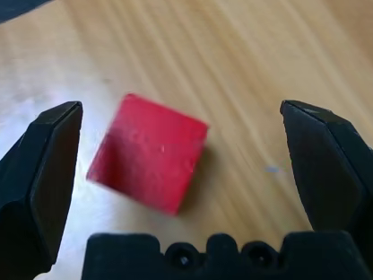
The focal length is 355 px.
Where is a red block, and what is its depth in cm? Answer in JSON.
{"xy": [148, 152], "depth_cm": 14.1}
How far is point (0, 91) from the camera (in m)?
0.196
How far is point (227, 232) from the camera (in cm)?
17.0
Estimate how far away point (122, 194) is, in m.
0.138
